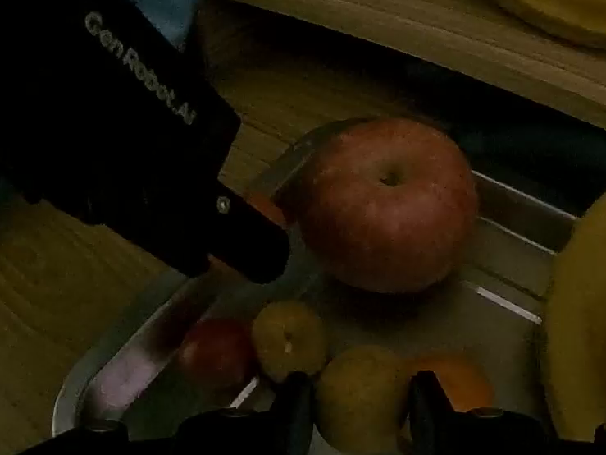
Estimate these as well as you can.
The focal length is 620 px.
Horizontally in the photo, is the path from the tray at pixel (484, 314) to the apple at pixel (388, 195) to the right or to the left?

left

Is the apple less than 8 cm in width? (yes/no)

yes

